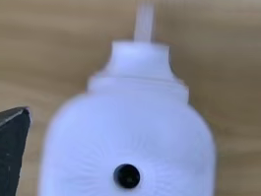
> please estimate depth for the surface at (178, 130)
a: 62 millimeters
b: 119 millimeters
b
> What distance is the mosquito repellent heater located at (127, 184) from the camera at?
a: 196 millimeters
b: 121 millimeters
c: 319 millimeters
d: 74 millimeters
b
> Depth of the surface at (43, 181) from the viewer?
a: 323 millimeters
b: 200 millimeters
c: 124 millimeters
c
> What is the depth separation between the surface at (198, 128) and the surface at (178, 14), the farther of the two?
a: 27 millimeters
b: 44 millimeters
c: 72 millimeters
b
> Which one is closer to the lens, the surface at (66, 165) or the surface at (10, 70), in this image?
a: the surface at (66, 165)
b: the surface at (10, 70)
a
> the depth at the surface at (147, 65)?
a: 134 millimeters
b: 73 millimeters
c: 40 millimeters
a
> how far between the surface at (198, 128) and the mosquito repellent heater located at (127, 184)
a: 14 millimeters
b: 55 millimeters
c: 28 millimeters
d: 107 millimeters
c
